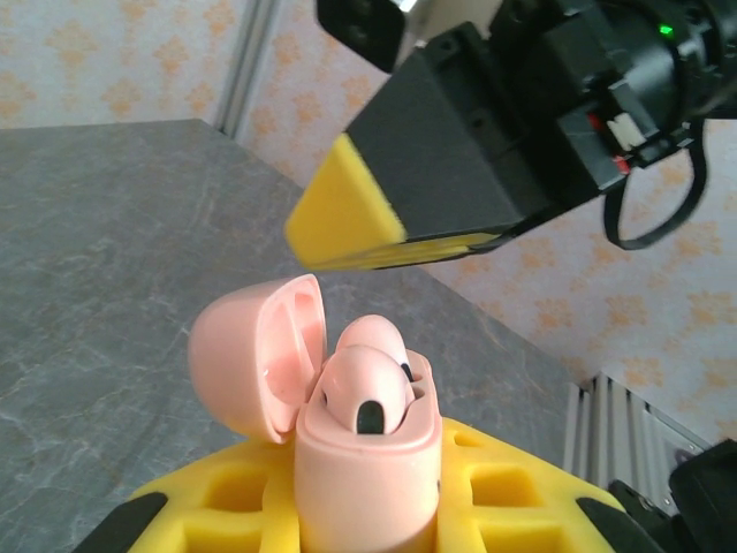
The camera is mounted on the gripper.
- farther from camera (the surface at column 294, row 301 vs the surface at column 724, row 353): the surface at column 724, row 353
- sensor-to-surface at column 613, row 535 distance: 2.1 in
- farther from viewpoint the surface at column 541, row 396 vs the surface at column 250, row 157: the surface at column 250, row 157
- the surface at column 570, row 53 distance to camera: 4.5 in
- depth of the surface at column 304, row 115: 29.3 in
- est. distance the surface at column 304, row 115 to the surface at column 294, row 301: 28.5 in
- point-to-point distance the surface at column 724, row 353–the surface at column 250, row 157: 28.6 in
